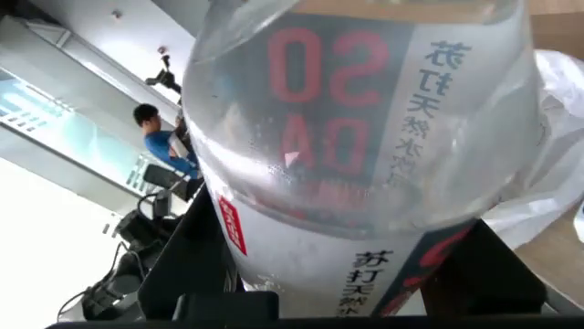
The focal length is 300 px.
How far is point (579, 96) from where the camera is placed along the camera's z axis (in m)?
0.44

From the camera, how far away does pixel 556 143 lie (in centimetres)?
43.5

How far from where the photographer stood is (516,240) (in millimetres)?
429

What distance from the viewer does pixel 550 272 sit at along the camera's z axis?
15.74 inches

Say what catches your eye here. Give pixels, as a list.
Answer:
- bottle [366, 145]

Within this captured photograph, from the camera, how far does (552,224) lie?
16.98 inches

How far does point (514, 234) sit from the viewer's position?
0.42 m
